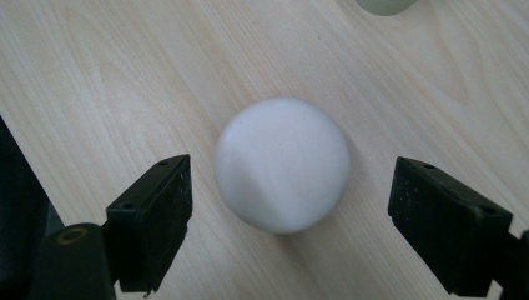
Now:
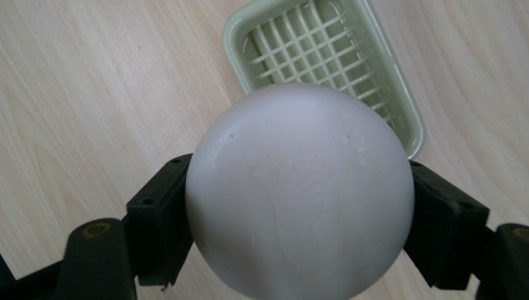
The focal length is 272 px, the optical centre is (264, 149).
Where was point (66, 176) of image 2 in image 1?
[102, 40]
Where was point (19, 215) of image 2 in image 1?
[43, 95]
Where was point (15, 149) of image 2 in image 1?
[42, 17]
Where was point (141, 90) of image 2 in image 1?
out of view
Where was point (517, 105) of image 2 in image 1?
out of view
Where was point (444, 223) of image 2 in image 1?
on the gripper
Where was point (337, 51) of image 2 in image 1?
out of view
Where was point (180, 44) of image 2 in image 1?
out of view
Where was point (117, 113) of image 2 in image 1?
out of view
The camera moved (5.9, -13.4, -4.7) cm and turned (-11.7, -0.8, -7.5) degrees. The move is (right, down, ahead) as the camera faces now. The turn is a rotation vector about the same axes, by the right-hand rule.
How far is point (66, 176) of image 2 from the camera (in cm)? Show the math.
Same point in image 1: (102, 40)
Lens distortion: small
Without the rotation = (102, 40) rotated by (11.7, 0.8, 7.5) degrees = (109, -53)
Shift in y = -53 - 176 = -229 px
Pixels from centre = -53 - 149 = -202 px
Depth = (focal length * move down - pixels from centre * move ahead) / shift = (272 * (-13.4) - (-202) * (-4.7)) / (-229) = (-3644.8 - 949.4) / (-229) = -4594.2 / (-229) = 20.1 cm
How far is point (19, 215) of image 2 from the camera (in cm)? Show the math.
Same point in image 1: (43, 95)
Lens distortion: small
Without the rotation = (43, 95) rotated by (11.7, 0.8, 7.5) degrees = (46, 4)
Shift in y = 4 - 215 = -211 px
Pixels from centre = 4 - 149 = -145 px
Depth = (focal length * move down - pixels from centre * move ahead) / shift = (272 * (-13.4) - (-145) * (-4.7)) / (-211) = (-3644.8 - 681.5) / (-211) = -4326.3 / (-211) = 20.5 cm
